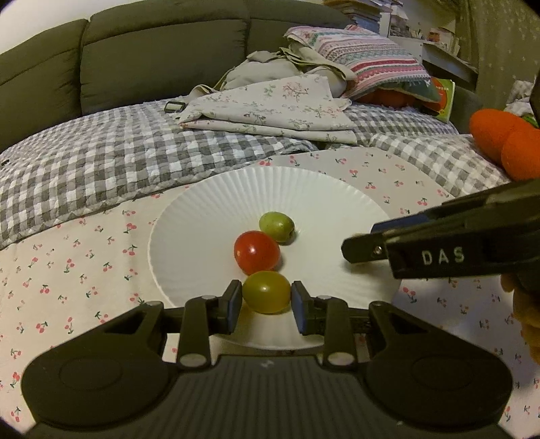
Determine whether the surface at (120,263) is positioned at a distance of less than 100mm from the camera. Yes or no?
no

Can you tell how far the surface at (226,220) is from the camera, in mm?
248mm

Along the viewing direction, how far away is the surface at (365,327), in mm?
91mm

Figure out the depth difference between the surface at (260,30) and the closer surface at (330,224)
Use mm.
448mm

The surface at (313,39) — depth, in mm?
542mm

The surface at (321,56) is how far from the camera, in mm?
533mm

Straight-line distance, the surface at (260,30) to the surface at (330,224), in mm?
836mm

